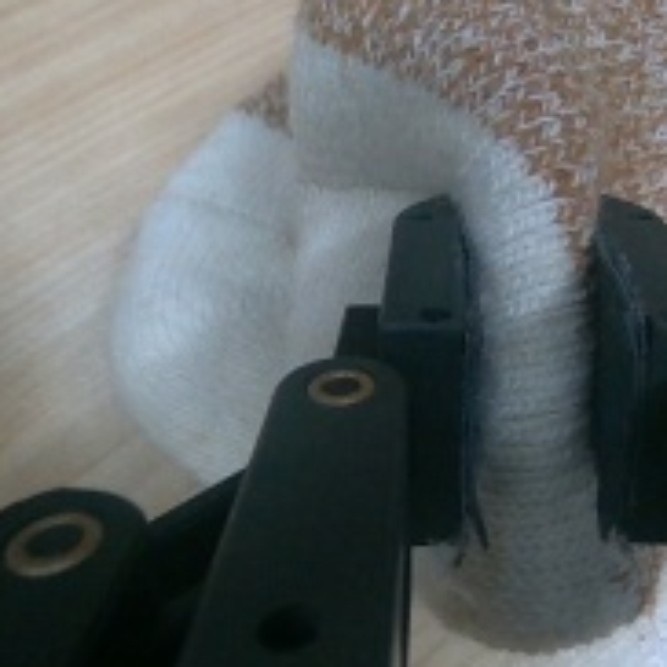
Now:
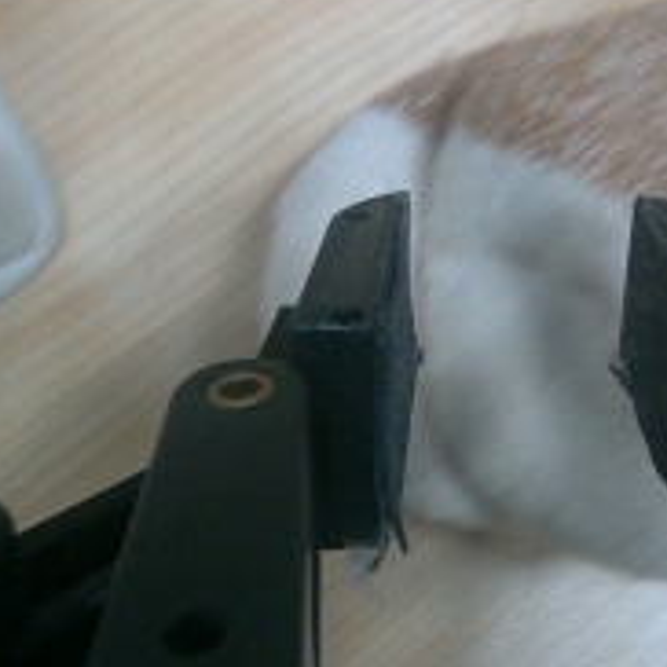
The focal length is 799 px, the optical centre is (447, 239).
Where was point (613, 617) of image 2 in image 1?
out of view
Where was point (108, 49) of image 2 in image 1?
hidden
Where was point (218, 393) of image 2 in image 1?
on the gripper
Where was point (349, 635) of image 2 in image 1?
out of view
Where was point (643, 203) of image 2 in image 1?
moved
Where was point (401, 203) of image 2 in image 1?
moved
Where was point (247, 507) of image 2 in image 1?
on the gripper
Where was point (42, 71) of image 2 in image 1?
hidden
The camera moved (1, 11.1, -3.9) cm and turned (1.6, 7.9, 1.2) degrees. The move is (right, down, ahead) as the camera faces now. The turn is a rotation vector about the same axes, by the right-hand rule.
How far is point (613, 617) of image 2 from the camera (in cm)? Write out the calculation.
In image 1: out of view, so can't triangulate
Depth by eye ≈ 14.8 cm
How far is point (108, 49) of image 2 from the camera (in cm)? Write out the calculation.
In image 1: hidden, so can't triangulate
Depth by eye ≈ 17.3 cm
